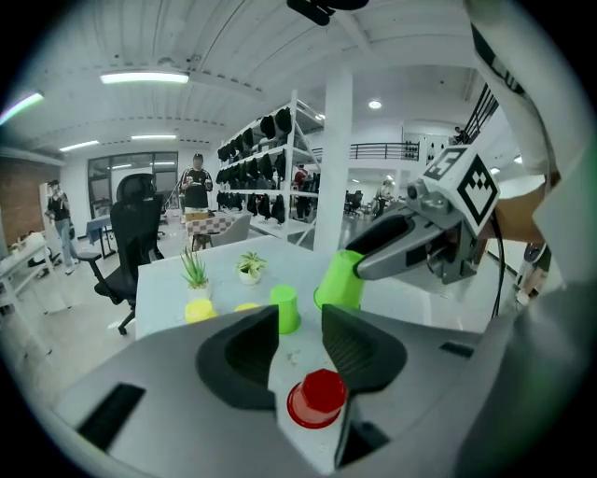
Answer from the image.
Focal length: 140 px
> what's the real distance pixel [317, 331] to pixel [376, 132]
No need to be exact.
7.6 metres.
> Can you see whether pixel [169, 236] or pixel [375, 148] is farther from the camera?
Pixel [375, 148].
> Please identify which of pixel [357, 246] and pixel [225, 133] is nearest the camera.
Pixel [357, 246].
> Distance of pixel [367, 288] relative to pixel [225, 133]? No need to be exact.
5.1 metres.
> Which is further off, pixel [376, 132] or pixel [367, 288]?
Pixel [376, 132].
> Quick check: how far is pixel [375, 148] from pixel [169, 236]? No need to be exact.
8.3 metres.
